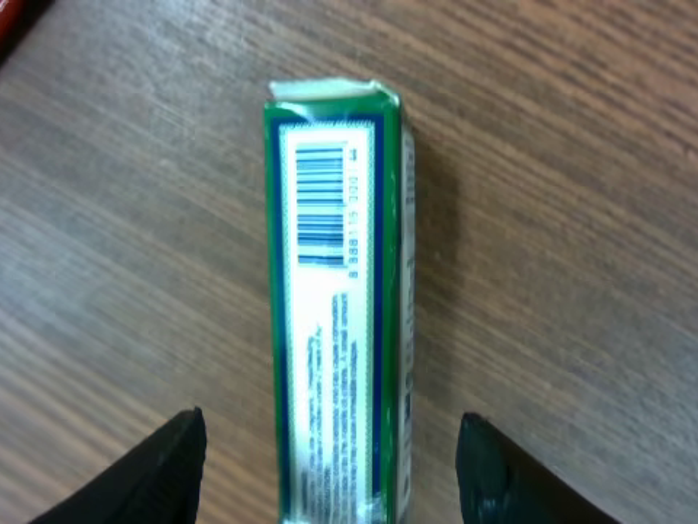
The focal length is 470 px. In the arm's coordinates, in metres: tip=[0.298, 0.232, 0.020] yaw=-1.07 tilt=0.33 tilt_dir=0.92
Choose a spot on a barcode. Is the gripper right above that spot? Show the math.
Barcode: at (323, 204)
Spot straight below the gripper: (329, 433)
Offset right in the image: about -0.001 m
Offset up in the image: about 0.046 m
Image right, in the arm's axes = (cos(yaw), sin(yaw)) = (cos(-1.07), sin(-1.07)) = (0.480, -0.877)
Image up, in the arm's axes = (-sin(yaw), cos(yaw)) = (0.877, 0.480)
Move = offset right * image right + offset up * image up = -0.001 * (0.480, -0.877) + 0.046 * (0.877, 0.480) = (0.040, 0.023) m
New position = tip + move = (0.298, 0.232) + (0.040, 0.023) = (0.338, 0.255) m
Length of the move = sqrt(0.040^2 + 0.023^2) = 0.046 m
Lined up (within 0.02 m)? 0.046 >= 0.02, so no
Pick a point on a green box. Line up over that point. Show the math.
Green box: at (335, 320)
Spot straight below the gripper: (329, 433)
Offset right in the image: about 0.000 m
Offset up in the image: about 0.024 m
Image right, in the arm's axes = (cos(yaw), sin(yaw)) = (cos(-1.07), sin(-1.07)) = (0.480, -0.877)
Image up, in the arm's axes = (-sin(yaw), cos(yaw)) = (0.877, 0.480)
Move = offset right * image right + offset up * image up = 0.000 * (0.480, -0.877) + 0.024 * (0.877, 0.480) = (0.021, 0.012) m
New position = tip + move = (0.298, 0.232) + (0.021, 0.012) = (0.319, 0.244) m
Length of the move = sqrt(0.021^2 + 0.012^2) = 0.024 m
Lined up already (within 0.02 m)? 0.024 >= 0.02, so no
